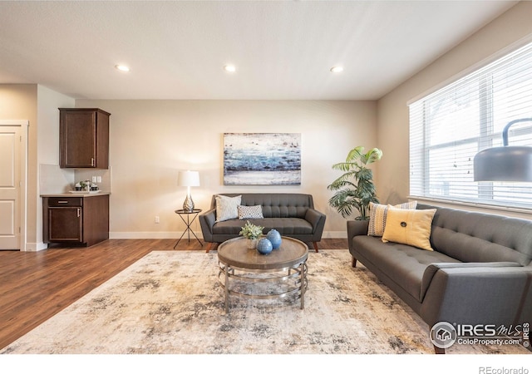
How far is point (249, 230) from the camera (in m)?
2.182
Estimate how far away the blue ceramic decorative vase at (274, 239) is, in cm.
219.1
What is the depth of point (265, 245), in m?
2.061
